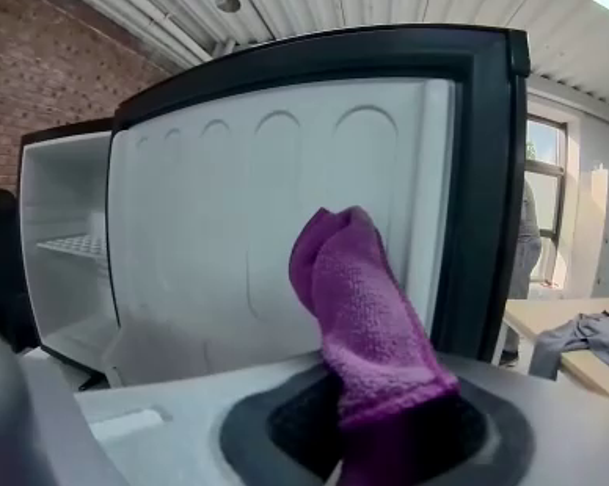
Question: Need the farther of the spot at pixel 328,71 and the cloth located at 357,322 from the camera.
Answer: It's the spot at pixel 328,71.

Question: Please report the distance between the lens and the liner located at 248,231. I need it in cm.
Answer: Around 15.8 centimeters.

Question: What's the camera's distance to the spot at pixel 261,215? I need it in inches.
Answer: I'd estimate 5.9 inches.

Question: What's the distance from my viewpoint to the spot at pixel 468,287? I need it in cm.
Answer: Roughly 9.3 centimeters.

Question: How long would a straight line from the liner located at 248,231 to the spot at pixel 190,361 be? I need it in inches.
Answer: The distance is about 6.2 inches.

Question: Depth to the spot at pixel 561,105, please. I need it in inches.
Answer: About 53.4 inches from the camera.

